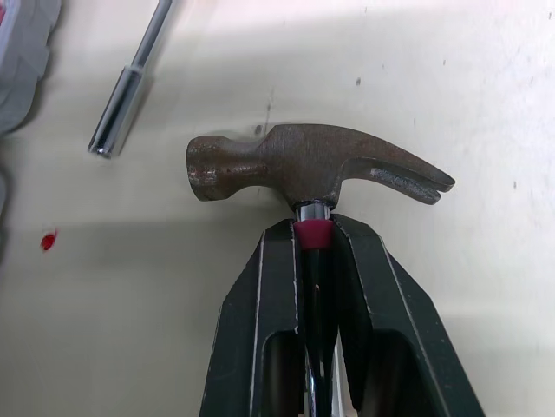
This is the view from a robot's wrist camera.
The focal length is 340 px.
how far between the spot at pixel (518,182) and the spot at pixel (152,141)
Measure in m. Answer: 0.119
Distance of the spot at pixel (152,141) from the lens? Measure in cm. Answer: 11.9
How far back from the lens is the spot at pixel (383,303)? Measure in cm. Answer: 6.2
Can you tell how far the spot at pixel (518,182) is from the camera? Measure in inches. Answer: 3.9
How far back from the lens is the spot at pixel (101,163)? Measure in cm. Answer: 11.9
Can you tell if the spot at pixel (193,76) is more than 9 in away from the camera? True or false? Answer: False
